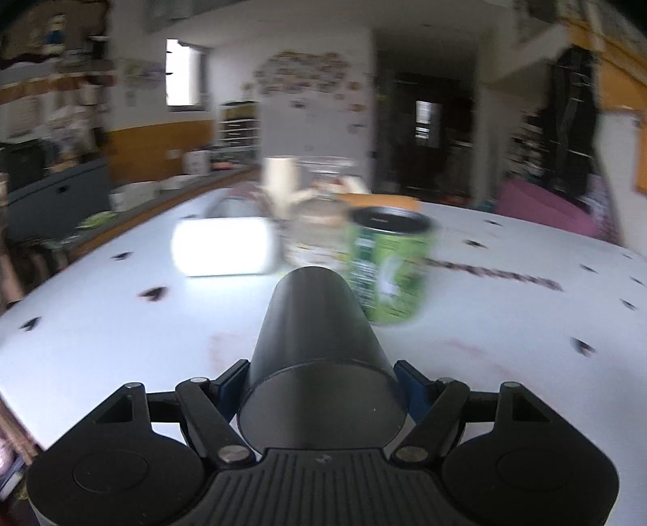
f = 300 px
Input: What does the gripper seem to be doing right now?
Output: It seems to be picking up or placing a grey metallic cup on a white table.
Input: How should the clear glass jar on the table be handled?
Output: Gently, so it doesn't break.
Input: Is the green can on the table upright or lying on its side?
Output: Upright.
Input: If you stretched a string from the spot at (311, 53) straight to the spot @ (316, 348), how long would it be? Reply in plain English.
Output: Straight-line distance, the spot at (311, 53) to the spot @ (316, 348): 3.07 m.
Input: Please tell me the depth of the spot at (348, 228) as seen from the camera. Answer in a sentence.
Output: The distance from the camera to the spot at (348, 228) is 0.23 m.
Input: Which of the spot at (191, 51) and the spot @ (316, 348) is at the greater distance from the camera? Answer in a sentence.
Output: Seen from the camera, of the spot at (191, 51) and the spot @ (316, 348) the further one is the spot at (191, 51).
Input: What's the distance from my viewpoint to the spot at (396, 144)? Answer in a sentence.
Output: From where the picture was taken, the spot at (396, 144) is about 3.82 m away.
